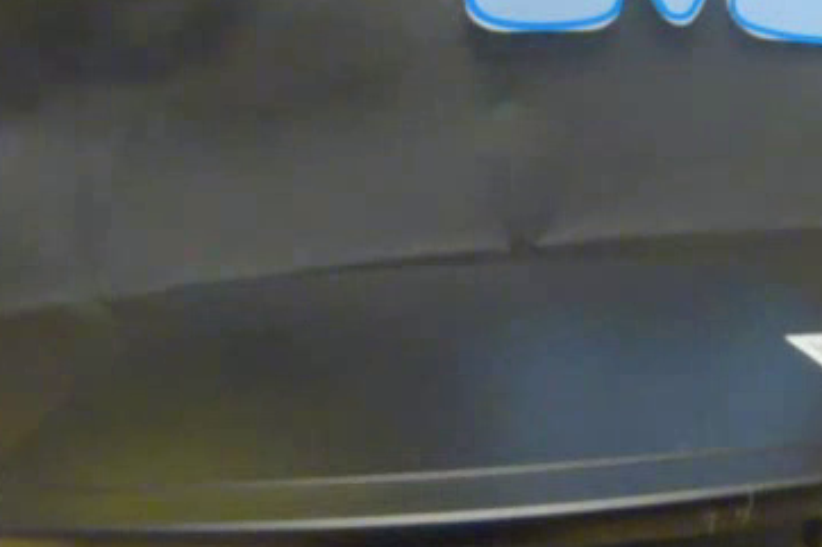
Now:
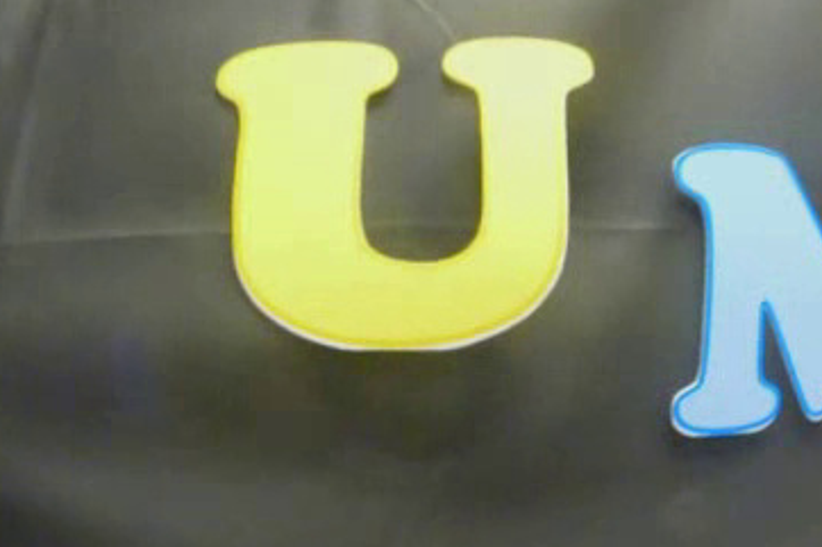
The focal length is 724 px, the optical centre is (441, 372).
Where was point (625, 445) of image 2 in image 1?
[413, 57]
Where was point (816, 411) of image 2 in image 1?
[677, 13]
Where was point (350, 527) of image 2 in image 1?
[58, 190]
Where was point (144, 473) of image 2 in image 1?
out of view
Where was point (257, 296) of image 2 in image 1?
out of view
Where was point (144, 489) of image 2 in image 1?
out of view
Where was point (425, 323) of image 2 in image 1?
out of view
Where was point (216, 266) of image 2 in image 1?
out of view
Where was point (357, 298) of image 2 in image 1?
out of view
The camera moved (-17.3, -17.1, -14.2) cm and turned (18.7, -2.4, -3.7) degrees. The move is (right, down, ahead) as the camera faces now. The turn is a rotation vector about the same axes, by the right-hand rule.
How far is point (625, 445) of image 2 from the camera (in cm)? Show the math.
In image 1: (413, 57)
Lens distortion: too large to triangulate
Estimated depth ~ 66.0 cm
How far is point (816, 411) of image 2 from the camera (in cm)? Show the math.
In image 1: (677, 13)
Lens distortion: too large to triangulate
Estimated depth ~ 66.4 cm
